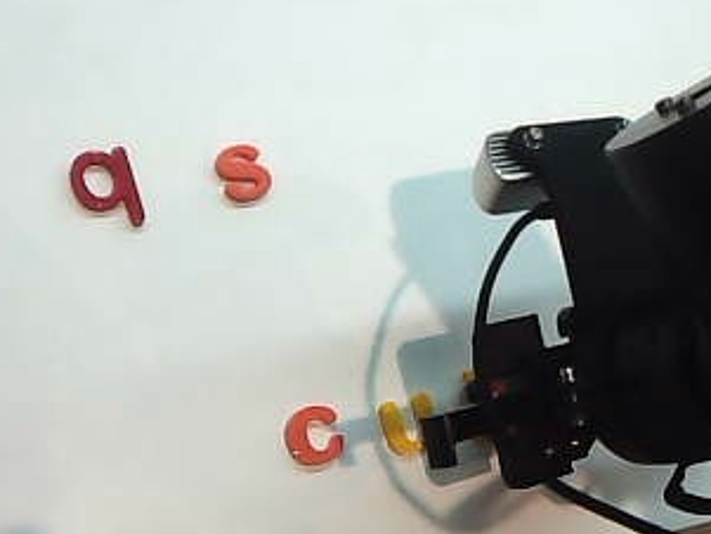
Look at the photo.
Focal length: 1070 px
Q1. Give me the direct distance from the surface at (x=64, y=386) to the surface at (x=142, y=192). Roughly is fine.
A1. 8cm

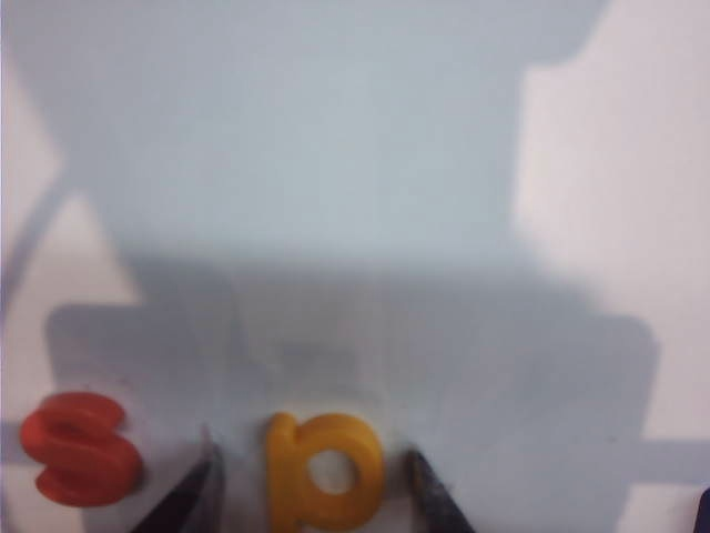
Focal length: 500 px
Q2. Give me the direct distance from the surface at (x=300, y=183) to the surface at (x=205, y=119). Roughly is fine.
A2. 2cm

